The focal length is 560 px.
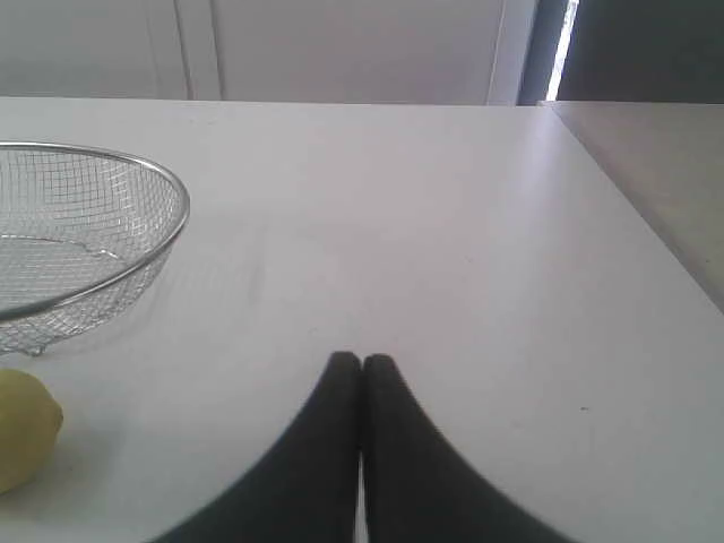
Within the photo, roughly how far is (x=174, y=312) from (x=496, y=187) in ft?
1.048

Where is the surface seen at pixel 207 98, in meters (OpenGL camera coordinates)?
(-0.264, 0.255, -0.961)

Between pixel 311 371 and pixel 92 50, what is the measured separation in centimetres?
79.2

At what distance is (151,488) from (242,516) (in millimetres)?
242

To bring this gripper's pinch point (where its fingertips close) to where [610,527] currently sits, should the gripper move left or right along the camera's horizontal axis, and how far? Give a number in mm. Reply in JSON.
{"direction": "right", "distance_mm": 115}

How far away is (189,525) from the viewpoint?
0.060 m

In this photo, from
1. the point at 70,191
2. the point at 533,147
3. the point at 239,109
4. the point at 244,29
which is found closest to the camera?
the point at 70,191

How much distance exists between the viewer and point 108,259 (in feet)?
1.372

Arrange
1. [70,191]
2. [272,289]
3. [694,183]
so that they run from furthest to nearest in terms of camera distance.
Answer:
[694,183] > [70,191] > [272,289]

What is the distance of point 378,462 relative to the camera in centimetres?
7.8

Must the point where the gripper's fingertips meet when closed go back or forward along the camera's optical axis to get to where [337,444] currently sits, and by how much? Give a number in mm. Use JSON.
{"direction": "back", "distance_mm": 39}

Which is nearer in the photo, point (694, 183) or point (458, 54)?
point (694, 183)

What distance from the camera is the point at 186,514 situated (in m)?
0.260

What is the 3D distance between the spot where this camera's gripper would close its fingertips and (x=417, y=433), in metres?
0.037

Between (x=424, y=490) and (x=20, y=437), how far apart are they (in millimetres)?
257

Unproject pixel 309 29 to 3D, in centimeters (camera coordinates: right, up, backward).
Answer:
(-8.4, 35.3, -90.9)

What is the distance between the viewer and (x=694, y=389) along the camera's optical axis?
1.087ft

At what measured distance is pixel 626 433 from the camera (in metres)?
0.304

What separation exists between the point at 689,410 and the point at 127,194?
1.372 ft

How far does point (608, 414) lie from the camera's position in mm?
314

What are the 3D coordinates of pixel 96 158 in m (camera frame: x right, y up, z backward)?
(-0.213, 0.072, -0.453)

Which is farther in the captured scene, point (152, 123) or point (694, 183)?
point (152, 123)

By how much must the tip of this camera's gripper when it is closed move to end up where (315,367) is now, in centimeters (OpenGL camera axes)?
(-2.8, -4.0, -21.8)

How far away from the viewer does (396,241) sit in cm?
45.5

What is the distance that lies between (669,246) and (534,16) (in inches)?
23.64

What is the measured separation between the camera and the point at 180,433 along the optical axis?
296 millimetres

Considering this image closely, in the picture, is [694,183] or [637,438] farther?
[694,183]
